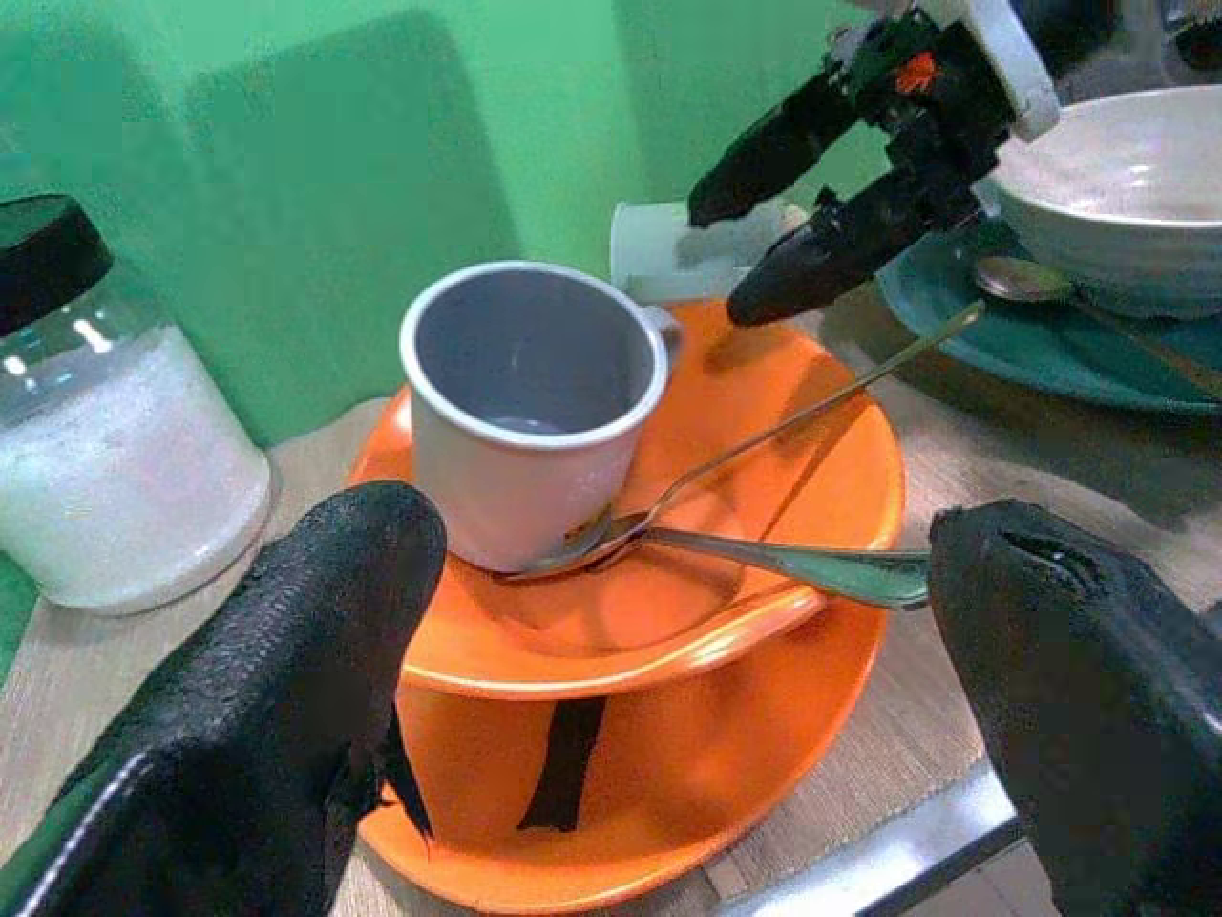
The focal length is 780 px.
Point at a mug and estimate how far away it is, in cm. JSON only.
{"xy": [524, 407], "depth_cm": 29.3}
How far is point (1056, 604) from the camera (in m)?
0.073
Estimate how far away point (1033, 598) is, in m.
0.077
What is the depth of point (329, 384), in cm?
41.2
